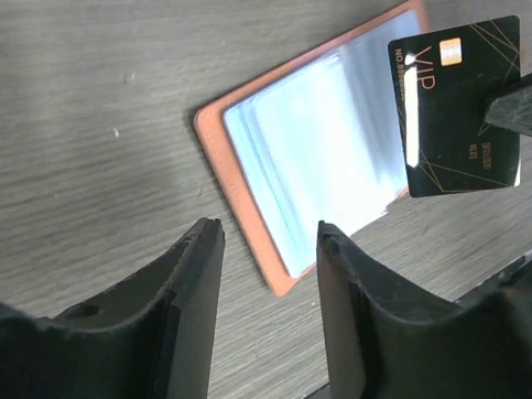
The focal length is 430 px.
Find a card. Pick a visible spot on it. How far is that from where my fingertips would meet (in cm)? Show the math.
Where the fingertips would meet: pixel (267, 231), depth: about 14.9 cm
Card: pixel (446, 71), depth: about 20.1 cm
Ahead = object depth - fingertip depth = 20.1 - 14.9 = 5.2 cm
Right of the fingertips: about 8.2 cm
Down from the fingertips: about -6.8 cm
Total distance = sqrt(ahead^2 + right^2 + down^2) = sqrt(5.2^2 + 8.2^2 + (-6.8)^2) = 11.9 cm
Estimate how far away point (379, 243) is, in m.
0.269
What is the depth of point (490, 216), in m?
0.336
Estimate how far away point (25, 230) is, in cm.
15.8
